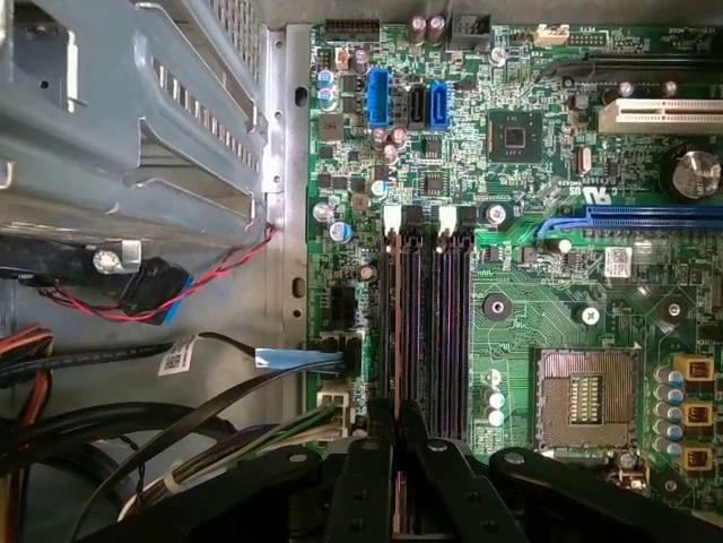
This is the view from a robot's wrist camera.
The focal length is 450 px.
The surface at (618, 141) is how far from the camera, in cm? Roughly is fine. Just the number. 19
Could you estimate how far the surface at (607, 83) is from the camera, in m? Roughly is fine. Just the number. 0.19
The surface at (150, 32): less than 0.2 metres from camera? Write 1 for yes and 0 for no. 1
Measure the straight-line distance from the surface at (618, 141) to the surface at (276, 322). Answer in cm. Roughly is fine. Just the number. 17
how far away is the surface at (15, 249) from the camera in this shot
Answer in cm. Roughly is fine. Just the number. 11
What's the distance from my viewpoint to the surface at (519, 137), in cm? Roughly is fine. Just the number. 19
